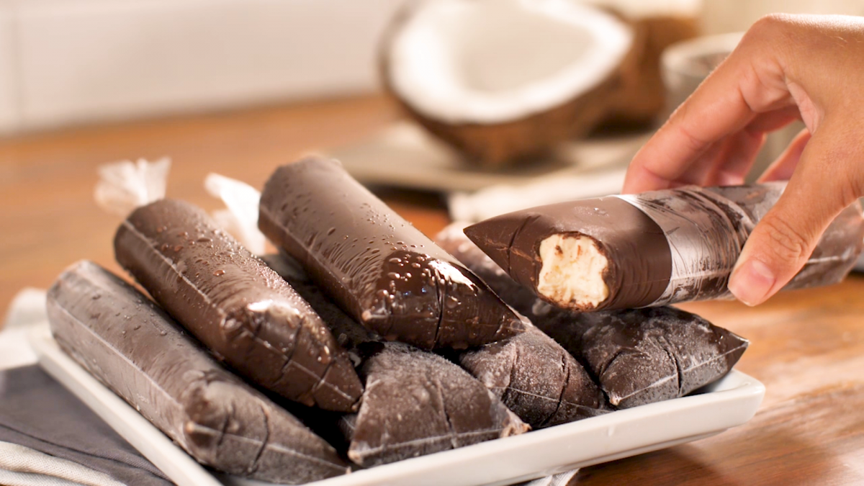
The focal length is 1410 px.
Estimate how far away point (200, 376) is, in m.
0.45
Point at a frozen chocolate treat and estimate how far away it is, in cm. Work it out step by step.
Position in the image: (619, 336)
Endpoints: (438, 243), (718, 378)
Span in pixels = sqrt((718 - 438)^2 + (378 - 243)^2) = 311 px
Actual span: about 11.0 cm
Depth = focal length * actual span / span in pixels = 1410 * 11.0 / 311 = 49.9 cm
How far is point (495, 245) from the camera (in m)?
0.49
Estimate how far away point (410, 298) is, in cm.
46.2
